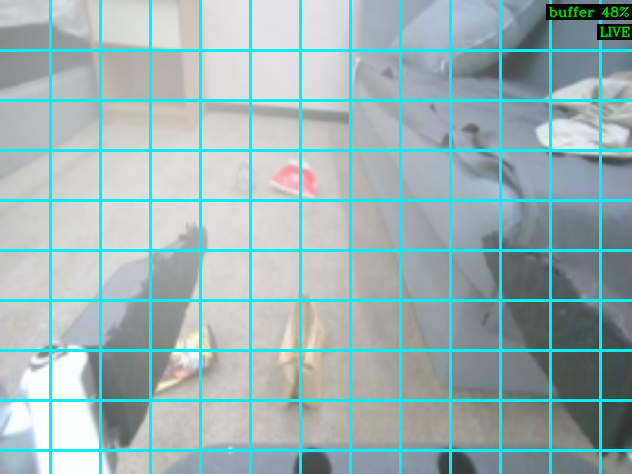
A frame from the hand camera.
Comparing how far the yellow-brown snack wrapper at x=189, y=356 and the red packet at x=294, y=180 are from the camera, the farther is the red packet.
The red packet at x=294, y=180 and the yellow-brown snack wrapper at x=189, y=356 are 64.8 cm apart.
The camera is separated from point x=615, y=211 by 39.0 cm.
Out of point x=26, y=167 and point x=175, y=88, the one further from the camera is point x=175, y=88.
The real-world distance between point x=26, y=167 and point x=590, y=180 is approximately 154.1 cm.
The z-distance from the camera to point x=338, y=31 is 171.2 cm.
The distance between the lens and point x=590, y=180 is 43.0 cm.
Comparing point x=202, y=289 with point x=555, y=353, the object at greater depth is point x=202, y=289.
